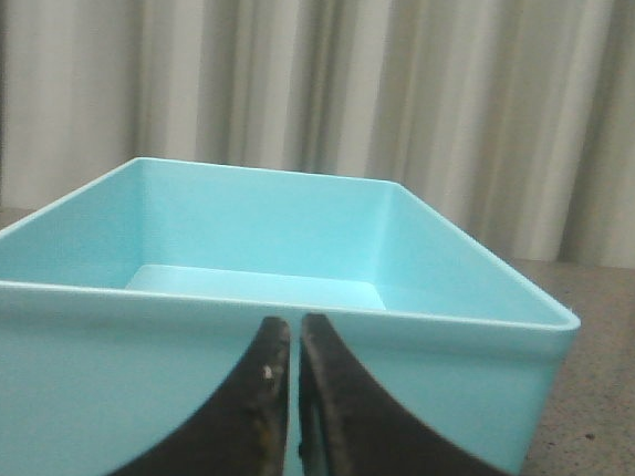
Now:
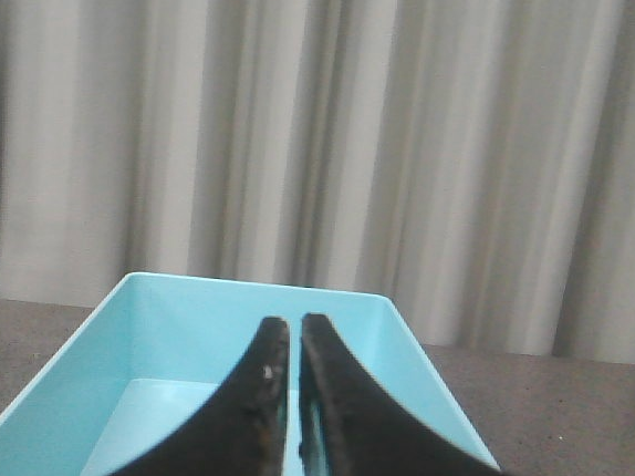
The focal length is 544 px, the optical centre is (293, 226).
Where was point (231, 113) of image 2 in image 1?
[234, 17]
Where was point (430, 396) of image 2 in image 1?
[445, 241]
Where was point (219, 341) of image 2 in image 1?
[229, 228]
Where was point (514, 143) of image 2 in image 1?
[523, 44]
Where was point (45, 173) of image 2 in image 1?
[47, 79]
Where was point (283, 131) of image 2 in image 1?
[288, 33]
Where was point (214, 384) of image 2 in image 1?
[225, 272]
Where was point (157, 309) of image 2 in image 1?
[167, 196]
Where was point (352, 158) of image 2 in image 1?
[358, 61]
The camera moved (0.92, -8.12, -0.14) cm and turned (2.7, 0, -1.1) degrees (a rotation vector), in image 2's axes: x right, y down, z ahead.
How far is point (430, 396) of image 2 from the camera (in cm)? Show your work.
In image 1: (445, 241)
Lens distortion: small
Corrected for the turn = (445, 241) rotated by (-2.7, 0, 1.1) degrees = (445, 270)
Parallax in y = 270 - 396 = -126 px
Pixels from centre = 270 - 226 = 44 px
Depth = (focal length · move down - pixels from centre · move ahead) / parallax = (544 · (-8.12) - 44 · (-0.14)) / (-126) = (-4417.28 - (-6.16)) / (-126) = -4411.12 / (-126) = 35.0 cm
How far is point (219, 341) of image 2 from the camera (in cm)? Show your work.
In image 1: (229, 228)
Lens distortion: small
Corrected for the turn = (229, 228) rotated by (-2.7, 0, 1.1) degrees = (229, 252)
Parallax in y = 252 - 341 = -89 px
Pixels from centre = 252 - 226 = 26 px
Depth = (focal length · move down - pixels from centre · move ahead) / parallax = (544 · (-8.12) - 26 · (-0.14)) / (-89) = (-4417.28 - (-3.64)) / (-89) = -4413.64 / (-89) = 49.6 cm
